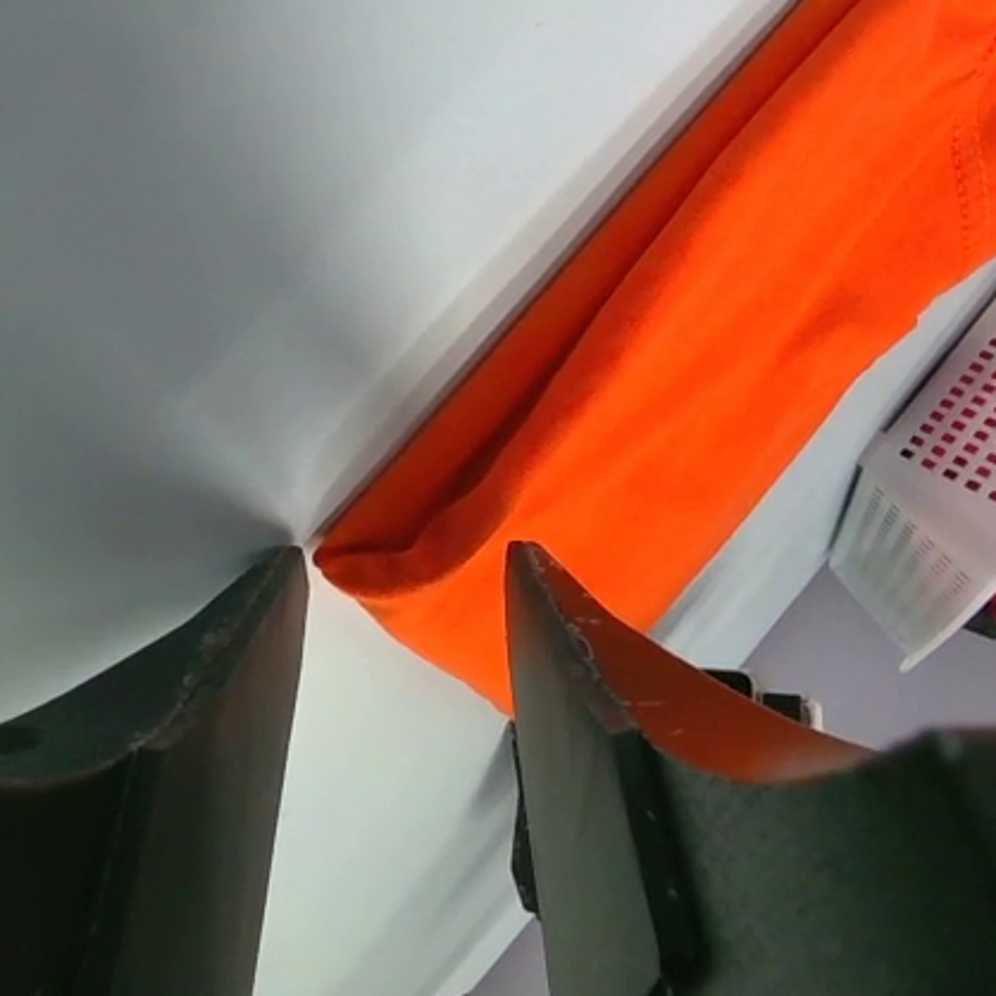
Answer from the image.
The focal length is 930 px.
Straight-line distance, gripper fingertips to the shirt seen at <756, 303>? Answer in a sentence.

The distance separating the shirt seen at <756, 303> from the fingertips is 11.4 centimeters.

